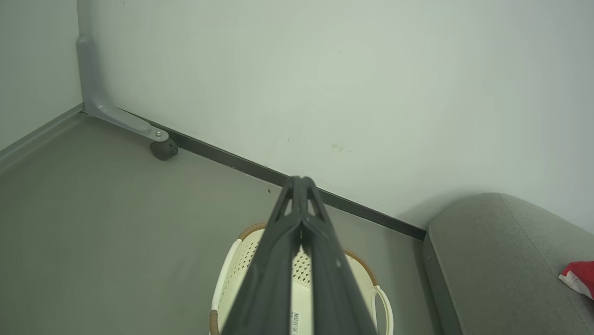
What depth would a depth sensor at the camera report for the light grey seat @ <497, 266>, in cm? No need to be exact. 49 centimetres
Depth to the spot at pixel <232, 125>, please. I need it in cm. No need to be exact. 62 centimetres
what depth is the spot at pixel <144, 222> at
I need it in cm. No need to be exact. 50 centimetres
How far is the spot at pixel <550, 157> from where the picture was taken, in cm? No need to be exact. 57 centimetres
I need the actual distance from the spot at pixel <144, 222> to the light grey seat @ <497, 266>, not the on-screen one. I need it in cm. No need to be exact. 75 centimetres
